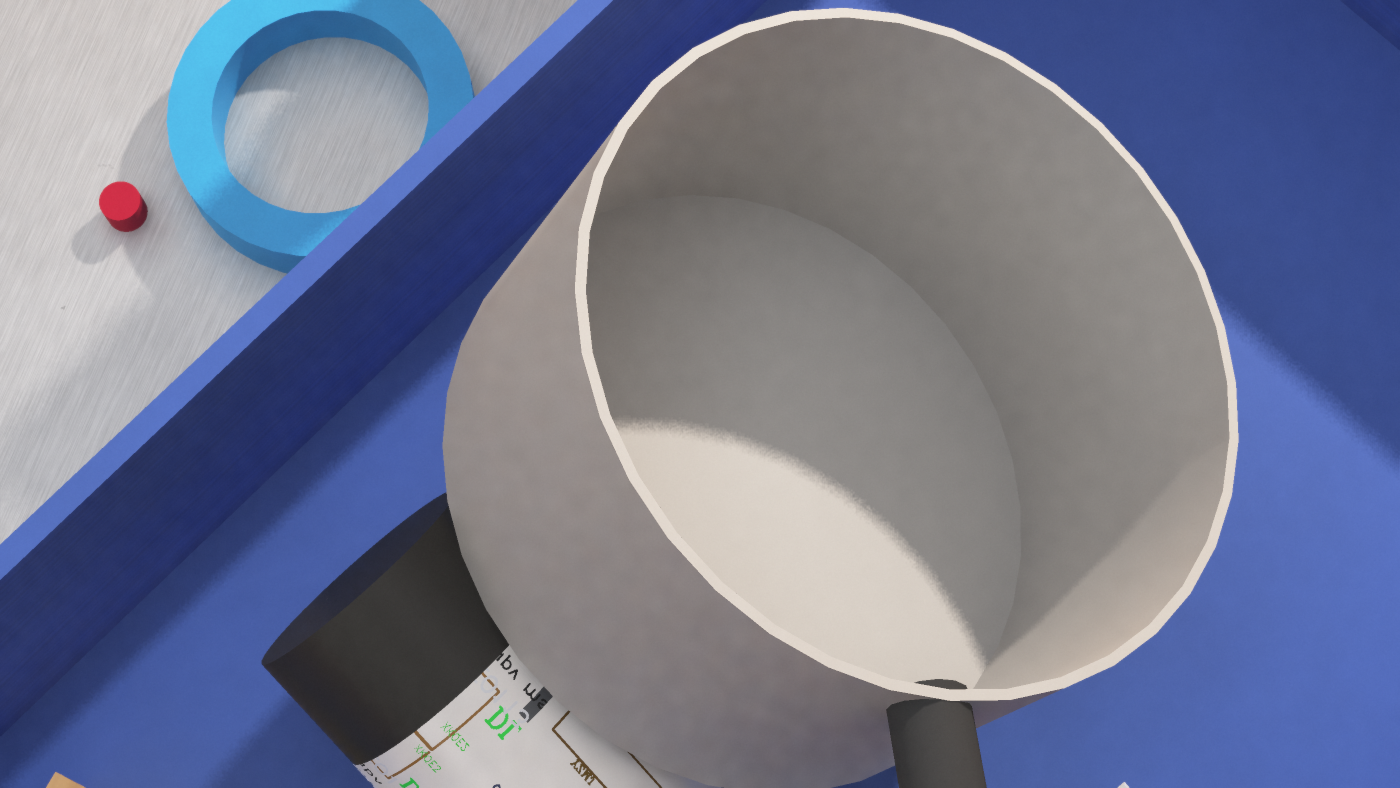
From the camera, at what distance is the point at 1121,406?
2.588 ft

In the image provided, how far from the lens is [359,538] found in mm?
901

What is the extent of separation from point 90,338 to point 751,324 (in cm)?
25.3

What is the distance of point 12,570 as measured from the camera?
78.1 cm

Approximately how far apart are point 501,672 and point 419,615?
29 millimetres

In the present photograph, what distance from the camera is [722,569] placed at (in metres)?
0.784

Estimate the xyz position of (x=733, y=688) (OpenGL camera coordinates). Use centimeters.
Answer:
(0.9, -7.7, -69.0)

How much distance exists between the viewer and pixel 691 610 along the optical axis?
66.7 centimetres

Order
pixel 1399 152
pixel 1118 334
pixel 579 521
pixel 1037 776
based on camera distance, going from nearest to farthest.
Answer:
pixel 579 521 < pixel 1118 334 < pixel 1037 776 < pixel 1399 152

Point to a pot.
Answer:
[840,410]

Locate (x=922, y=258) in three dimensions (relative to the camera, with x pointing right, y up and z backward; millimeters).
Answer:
(71, 43, -837)

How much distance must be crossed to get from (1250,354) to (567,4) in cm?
27.4

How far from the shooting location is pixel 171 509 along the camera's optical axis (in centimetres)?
85.2

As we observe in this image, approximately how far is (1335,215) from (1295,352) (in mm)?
53

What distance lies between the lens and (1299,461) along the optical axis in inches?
35.65

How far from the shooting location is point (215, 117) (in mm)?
927

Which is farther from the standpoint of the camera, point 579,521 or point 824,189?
point 824,189

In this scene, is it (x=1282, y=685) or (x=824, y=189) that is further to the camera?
(x=1282, y=685)
